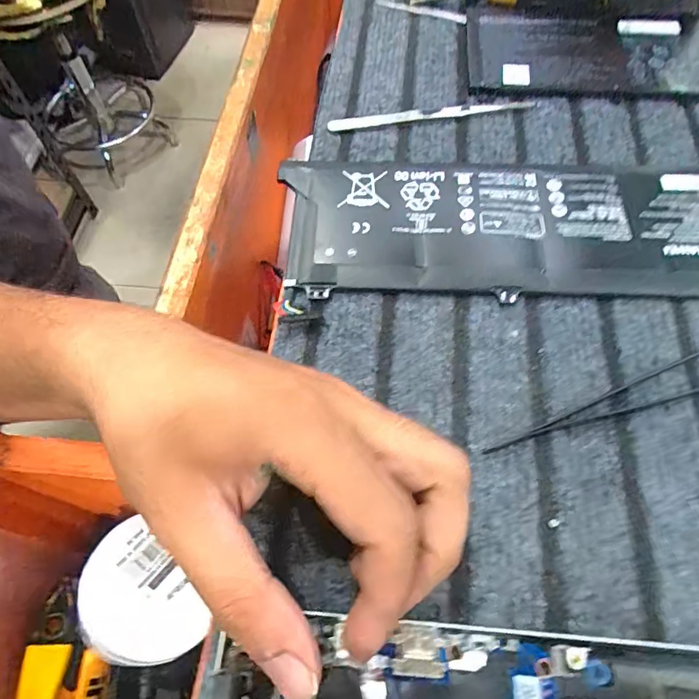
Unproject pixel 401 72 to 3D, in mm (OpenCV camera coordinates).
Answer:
(36, -193, 338)

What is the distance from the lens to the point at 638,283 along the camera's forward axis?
0.245m

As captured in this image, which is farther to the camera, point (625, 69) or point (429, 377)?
point (625, 69)

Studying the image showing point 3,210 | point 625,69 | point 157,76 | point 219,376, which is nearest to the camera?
point 219,376

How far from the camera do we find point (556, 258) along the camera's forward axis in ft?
0.823

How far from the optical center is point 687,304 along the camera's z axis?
241mm

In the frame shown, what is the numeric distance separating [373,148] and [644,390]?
0.660ft

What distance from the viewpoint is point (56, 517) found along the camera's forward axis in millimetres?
314

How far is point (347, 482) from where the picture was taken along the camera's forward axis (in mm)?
144

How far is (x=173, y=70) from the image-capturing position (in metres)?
1.571

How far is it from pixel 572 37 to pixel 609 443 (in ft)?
0.953

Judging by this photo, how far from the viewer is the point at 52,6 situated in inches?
38.93

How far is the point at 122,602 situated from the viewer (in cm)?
26.1

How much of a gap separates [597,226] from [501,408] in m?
0.118

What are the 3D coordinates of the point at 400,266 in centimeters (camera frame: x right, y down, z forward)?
(2.6, -4.3, 24.9)

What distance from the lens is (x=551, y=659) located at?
0.539ft

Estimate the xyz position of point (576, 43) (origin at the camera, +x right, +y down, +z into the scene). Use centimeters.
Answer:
(15.7, -21.2, 33.7)

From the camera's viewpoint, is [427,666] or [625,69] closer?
[427,666]

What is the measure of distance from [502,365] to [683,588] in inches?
4.29

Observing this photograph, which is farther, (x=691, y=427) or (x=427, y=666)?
(x=691, y=427)

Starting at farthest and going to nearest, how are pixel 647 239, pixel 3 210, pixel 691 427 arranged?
pixel 3 210 → pixel 647 239 → pixel 691 427

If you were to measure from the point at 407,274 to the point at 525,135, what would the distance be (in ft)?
0.442

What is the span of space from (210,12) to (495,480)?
6.702 ft
